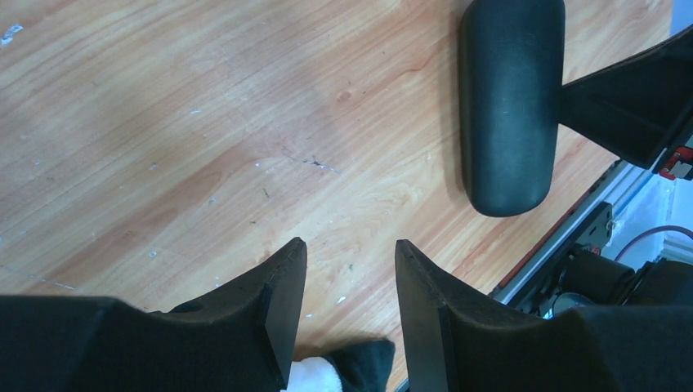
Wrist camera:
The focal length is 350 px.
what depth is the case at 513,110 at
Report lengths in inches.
~9.2 inches.

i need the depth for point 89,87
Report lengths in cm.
~14.3 centimeters.

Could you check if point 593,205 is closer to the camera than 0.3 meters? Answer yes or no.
No.

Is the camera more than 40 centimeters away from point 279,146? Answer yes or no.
No.

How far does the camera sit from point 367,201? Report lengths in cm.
~24.1 centimeters.

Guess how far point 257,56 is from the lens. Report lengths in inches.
~6.9 inches.

